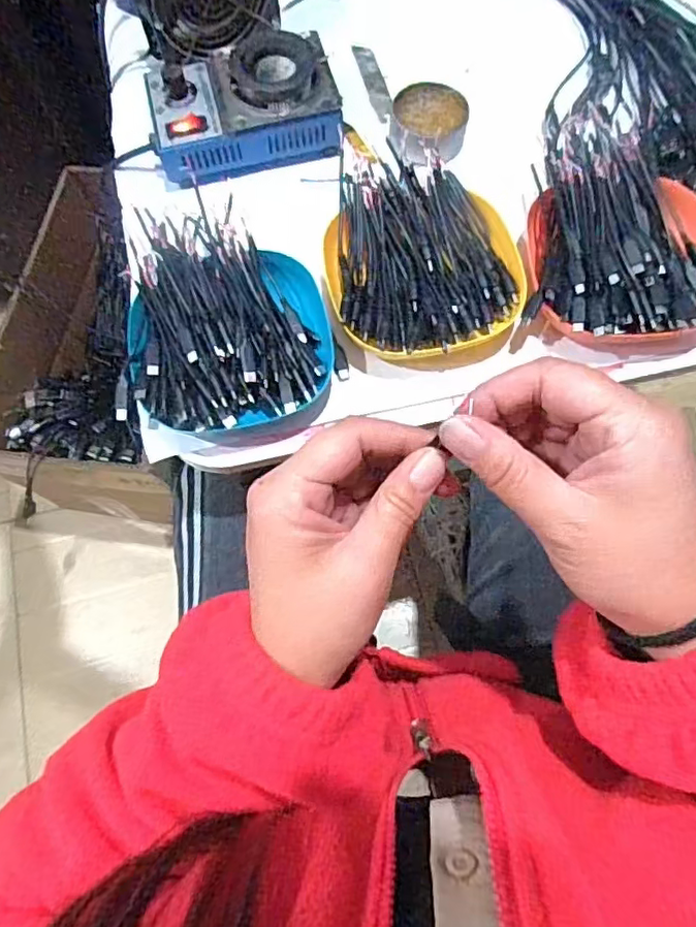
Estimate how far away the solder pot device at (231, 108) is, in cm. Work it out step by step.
Edge pixels: (153, 138), (341, 98)
Real size ≈ 15.7 cm
Size in pixels = √((341 - 153)² + (138 - 98)²) = 192 px
Focal length ≈ 600 px
Depth = focal length · real size / size in pixels = 600 · 15.7 / 192 = 49.1 cm
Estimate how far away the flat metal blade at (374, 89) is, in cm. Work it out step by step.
Edge pixels: (359, 45), (385, 123)
Real size ≈ 7.4 cm
Size in pixels = √((385 - 359)² + (123 - 45)²) = 82 px
Depth = focal length · real size / size in pixels = 600 · 7.4 / 82 = 54.1 cm
